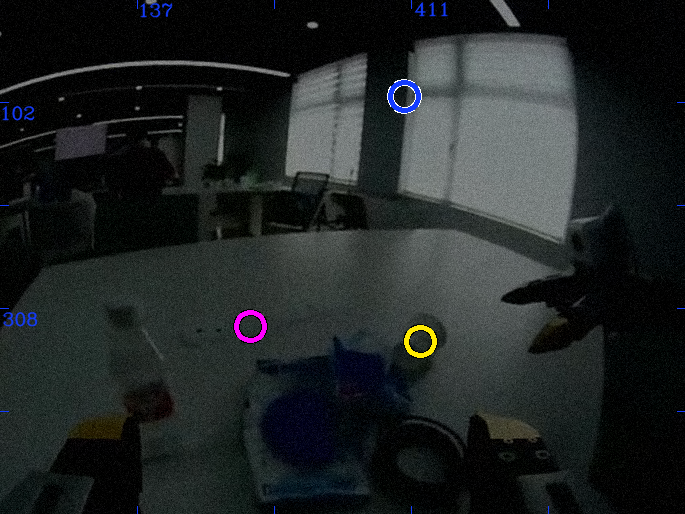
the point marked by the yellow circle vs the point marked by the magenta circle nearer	the point marked by the yellow circle
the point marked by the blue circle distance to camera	251 centimetres
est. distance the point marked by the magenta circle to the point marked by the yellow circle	29 centimetres
